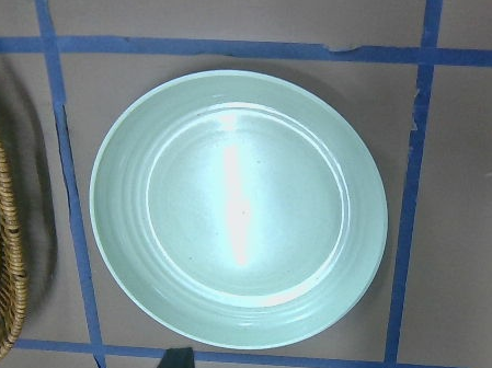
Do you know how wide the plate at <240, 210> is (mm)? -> roughly 197 millimetres
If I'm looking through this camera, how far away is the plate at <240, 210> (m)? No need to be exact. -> Roughly 0.36 metres.
